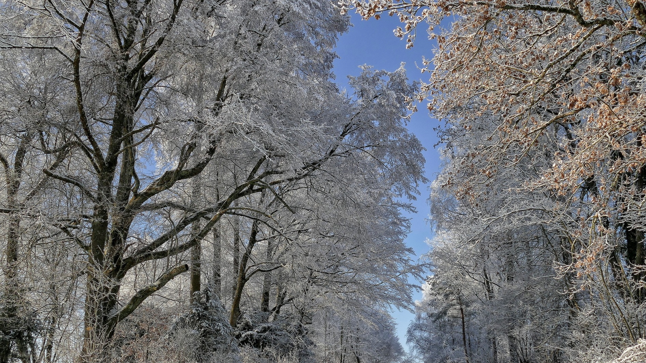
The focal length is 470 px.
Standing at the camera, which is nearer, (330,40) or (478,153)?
(478,153)

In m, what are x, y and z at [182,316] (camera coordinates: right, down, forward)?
(-2.85, 2.74, 9.63)

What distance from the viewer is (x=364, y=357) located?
72.2 ft

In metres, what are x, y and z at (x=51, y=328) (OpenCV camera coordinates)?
(-4.67, 2.54, 8.25)

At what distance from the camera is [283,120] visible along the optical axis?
9.36 m

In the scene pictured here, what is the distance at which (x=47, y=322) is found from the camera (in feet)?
27.5

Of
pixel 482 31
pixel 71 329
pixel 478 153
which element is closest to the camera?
pixel 482 31

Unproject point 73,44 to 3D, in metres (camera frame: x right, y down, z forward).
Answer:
(-4.65, -2.56, 8.89)

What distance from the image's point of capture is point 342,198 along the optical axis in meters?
10.5

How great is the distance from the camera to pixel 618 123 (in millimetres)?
4360

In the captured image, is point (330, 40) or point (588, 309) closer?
point (588, 309)

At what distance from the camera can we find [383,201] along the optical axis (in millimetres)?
14338

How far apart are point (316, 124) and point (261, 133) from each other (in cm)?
206

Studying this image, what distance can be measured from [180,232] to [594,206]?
8.79 m

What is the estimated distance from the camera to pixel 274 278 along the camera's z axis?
14.9 metres

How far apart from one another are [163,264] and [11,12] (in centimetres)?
627

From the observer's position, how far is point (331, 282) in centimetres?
1390

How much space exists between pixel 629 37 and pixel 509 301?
939cm

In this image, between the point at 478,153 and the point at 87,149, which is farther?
the point at 87,149

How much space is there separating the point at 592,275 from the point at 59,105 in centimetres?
978

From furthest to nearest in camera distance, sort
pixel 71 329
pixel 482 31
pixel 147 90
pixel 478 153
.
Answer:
pixel 147 90 → pixel 71 329 → pixel 478 153 → pixel 482 31

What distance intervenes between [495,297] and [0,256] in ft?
47.5

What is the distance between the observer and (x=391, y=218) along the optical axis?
15211 mm
